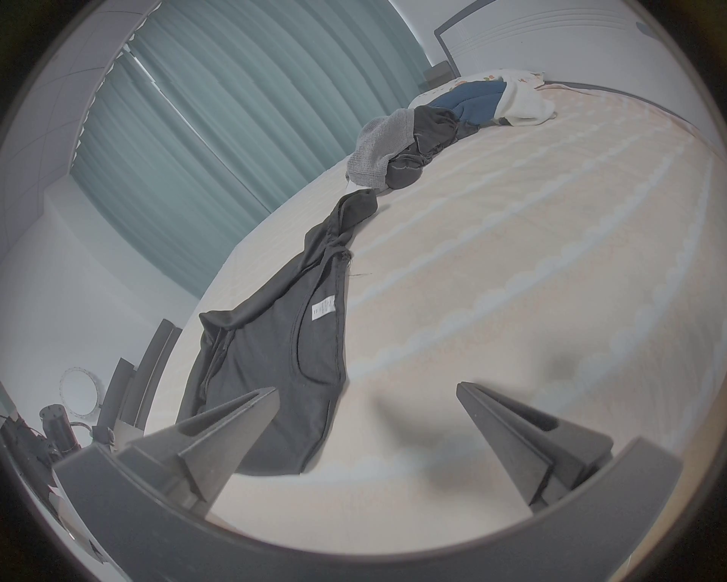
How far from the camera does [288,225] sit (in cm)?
60.8

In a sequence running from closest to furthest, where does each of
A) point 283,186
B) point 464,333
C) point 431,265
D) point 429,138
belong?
point 464,333 < point 431,265 < point 429,138 < point 283,186

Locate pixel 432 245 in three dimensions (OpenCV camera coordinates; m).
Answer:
(0.072, -0.048, 0.192)

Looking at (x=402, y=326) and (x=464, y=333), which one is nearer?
(x=464, y=333)

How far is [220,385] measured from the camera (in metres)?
0.25

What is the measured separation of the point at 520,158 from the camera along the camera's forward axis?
0.20 m

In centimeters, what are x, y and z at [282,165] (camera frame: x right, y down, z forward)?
(-61.1, -95.4, 126.0)

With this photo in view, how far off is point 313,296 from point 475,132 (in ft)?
1.60

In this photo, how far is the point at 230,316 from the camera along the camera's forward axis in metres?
0.35

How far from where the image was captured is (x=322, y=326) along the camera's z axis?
8.11 inches

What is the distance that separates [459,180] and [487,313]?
0.21 meters

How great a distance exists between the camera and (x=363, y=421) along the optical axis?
12.2cm

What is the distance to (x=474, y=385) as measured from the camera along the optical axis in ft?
0.27

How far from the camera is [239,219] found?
147.9 centimetres

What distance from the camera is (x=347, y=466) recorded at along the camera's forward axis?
0.344 ft

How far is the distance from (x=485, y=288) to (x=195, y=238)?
2258mm

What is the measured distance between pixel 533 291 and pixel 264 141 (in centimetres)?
170.0

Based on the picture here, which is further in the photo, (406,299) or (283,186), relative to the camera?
(283,186)

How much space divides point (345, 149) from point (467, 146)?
126.2 centimetres

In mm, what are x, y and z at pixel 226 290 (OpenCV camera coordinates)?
(-477, -4, 598)

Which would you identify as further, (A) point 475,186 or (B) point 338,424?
(A) point 475,186

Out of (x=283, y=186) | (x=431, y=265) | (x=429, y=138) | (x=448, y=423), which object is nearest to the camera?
(x=448, y=423)

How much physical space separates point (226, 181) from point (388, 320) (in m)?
1.80
